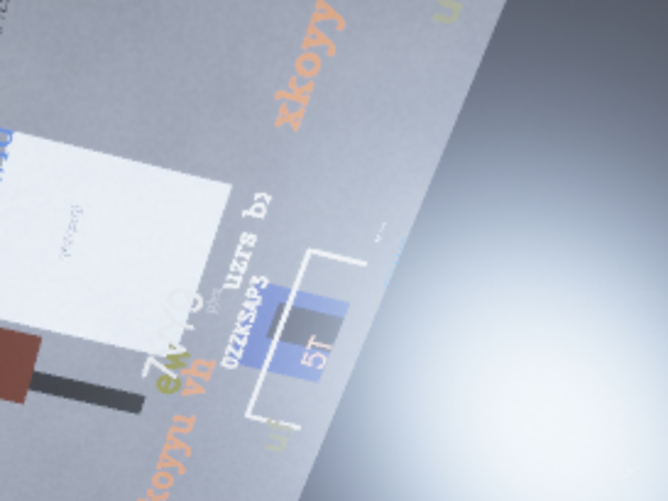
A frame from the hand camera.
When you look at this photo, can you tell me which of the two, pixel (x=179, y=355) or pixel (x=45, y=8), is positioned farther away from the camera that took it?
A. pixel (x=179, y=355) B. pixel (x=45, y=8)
A
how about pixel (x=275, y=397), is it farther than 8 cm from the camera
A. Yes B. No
A
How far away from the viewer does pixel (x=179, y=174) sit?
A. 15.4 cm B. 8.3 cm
A
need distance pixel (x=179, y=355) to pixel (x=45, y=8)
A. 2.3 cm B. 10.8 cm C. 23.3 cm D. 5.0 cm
D
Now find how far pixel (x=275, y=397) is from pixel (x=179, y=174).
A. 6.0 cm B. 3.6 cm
B
